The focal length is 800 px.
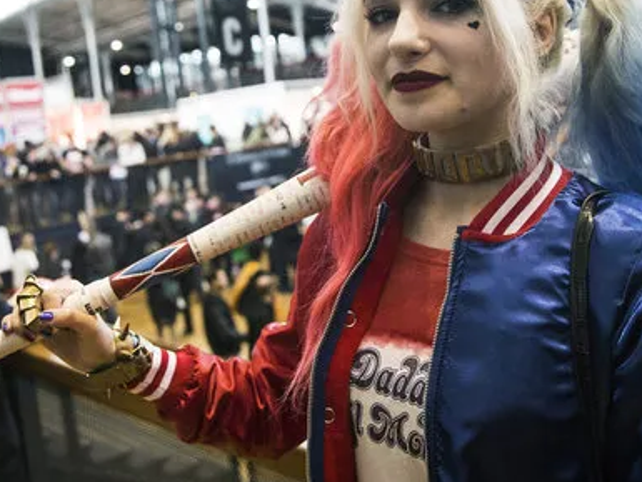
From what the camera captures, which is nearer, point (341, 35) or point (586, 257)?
point (586, 257)

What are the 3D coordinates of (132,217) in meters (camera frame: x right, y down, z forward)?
(-1.85, -0.23, 7.84)

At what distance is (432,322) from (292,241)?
7340 mm

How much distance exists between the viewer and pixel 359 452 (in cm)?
110

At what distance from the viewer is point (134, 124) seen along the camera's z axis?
19.8m

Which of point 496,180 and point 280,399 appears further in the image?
point 280,399

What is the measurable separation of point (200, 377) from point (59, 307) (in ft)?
0.83

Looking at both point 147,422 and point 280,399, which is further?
point 147,422

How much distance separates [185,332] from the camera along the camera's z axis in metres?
7.38

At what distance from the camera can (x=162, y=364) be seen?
1.24 metres

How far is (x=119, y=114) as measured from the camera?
2142cm

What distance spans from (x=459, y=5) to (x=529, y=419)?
1.64 ft

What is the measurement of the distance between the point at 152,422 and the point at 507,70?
1.05 m

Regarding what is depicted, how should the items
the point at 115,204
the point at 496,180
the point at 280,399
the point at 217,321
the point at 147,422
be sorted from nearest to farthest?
1. the point at 496,180
2. the point at 280,399
3. the point at 147,422
4. the point at 217,321
5. the point at 115,204

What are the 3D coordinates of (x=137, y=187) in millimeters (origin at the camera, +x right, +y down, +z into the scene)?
(-1891, -552, 8225)

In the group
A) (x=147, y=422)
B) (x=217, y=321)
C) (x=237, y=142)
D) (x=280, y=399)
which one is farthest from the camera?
(x=237, y=142)

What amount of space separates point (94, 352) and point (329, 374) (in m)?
0.36

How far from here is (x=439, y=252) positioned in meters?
1.09

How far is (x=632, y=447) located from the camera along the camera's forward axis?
0.86 m

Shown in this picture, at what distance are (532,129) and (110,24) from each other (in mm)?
28847

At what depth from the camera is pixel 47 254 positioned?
22.5 ft

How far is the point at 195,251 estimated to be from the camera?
1219 millimetres

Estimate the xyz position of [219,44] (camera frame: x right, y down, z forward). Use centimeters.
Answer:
(-140, -271, 1093)
